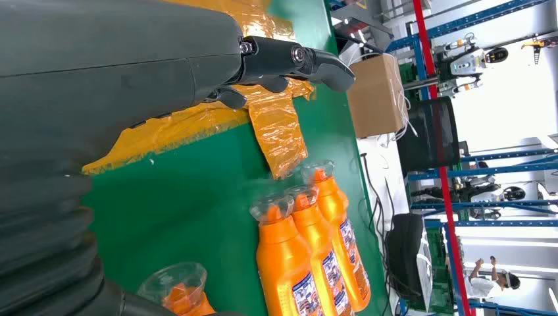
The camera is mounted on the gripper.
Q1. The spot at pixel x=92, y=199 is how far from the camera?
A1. Approximately 228 mm.

